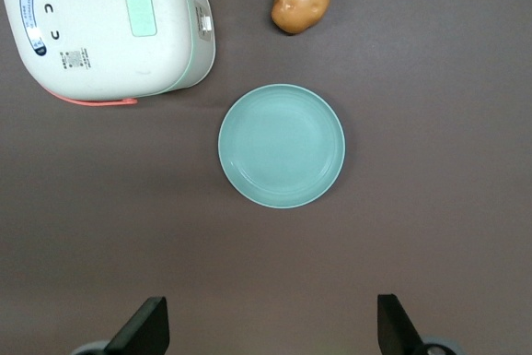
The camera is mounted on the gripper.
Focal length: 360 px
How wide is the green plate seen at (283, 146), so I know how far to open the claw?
20.0 cm

